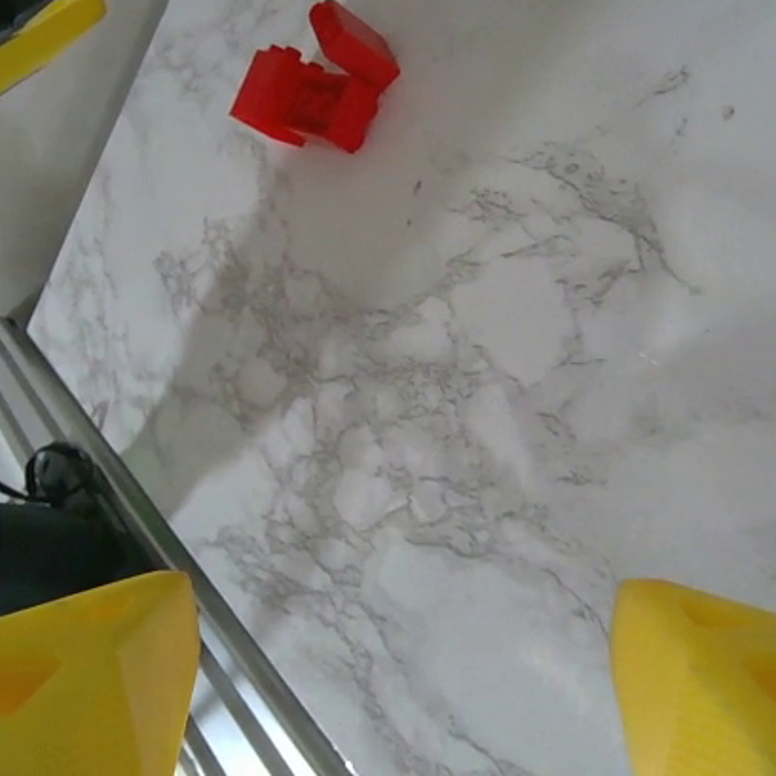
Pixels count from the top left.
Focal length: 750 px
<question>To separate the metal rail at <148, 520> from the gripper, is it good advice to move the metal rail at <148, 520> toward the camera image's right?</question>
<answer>no</answer>
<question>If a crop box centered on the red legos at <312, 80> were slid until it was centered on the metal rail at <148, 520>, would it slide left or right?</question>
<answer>left</answer>
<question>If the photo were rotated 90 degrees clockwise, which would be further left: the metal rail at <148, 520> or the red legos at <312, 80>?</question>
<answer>the metal rail</answer>
